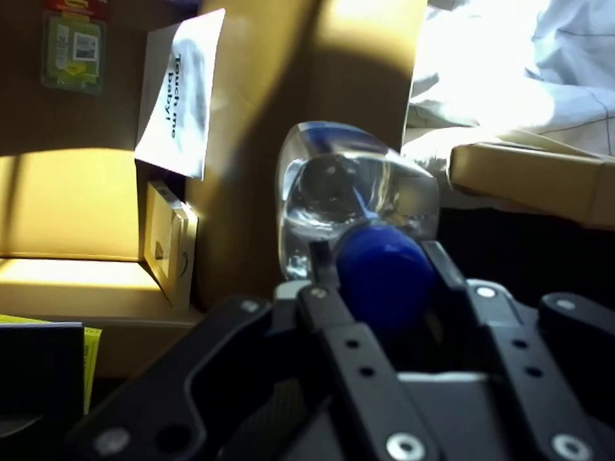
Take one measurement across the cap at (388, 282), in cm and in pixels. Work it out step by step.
Real size ≈ 3.4 cm
Edges: (341, 245), (425, 311)
Size in the image = √((425 − 341)² + (311 − 245)²) = 107 px
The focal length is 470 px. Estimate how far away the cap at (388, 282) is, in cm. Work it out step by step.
Depth = focal length × real size ÷ size in the image = 470 × 3.4 ÷ 107 = 14.9 cm
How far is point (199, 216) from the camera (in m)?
0.748
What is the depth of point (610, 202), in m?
0.487
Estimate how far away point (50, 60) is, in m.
0.796
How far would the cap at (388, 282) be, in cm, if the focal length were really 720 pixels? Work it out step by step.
Depth = focal length × real size ÷ size in the image = 720 × 3.4 ÷ 107 = 22.9 cm
